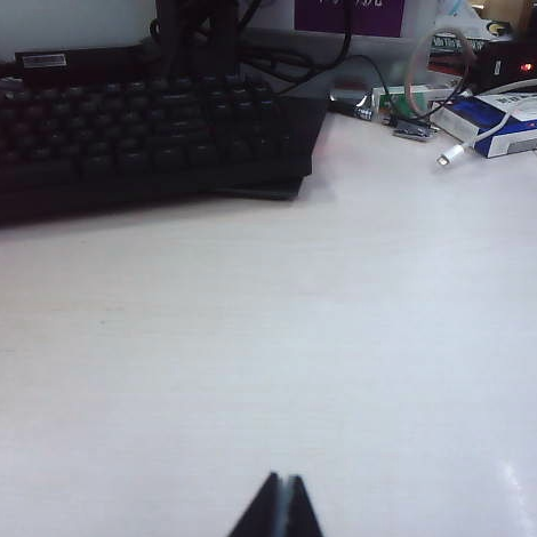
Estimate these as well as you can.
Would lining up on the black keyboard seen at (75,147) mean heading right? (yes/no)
No.
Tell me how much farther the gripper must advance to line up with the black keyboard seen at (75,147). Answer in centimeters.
29.9 cm.
